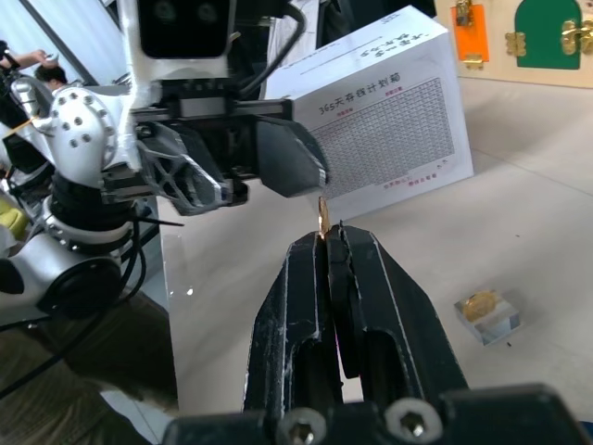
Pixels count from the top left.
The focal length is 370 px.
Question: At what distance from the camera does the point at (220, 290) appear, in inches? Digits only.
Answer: 15.1

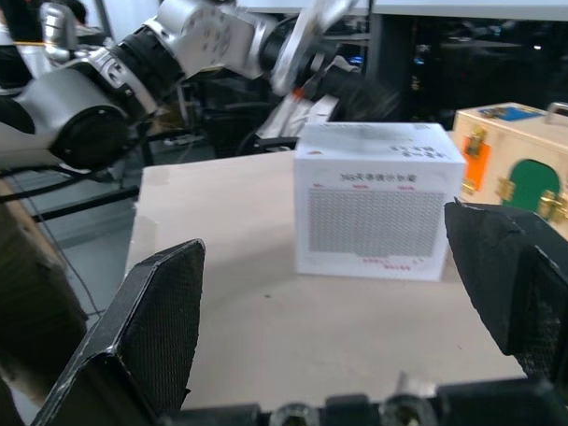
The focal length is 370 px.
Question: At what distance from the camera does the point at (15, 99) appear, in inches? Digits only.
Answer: 11.6

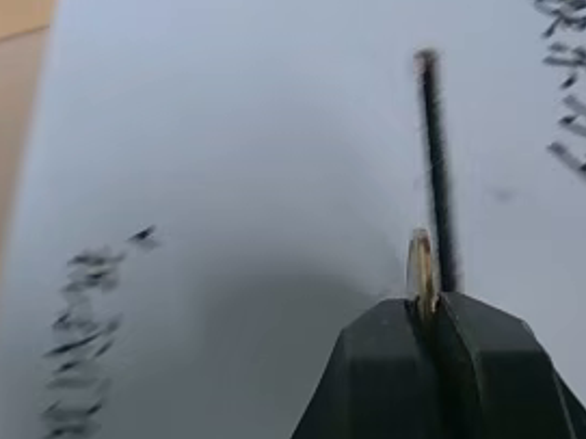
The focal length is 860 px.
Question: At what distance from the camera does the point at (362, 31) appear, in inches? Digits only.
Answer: 5.3

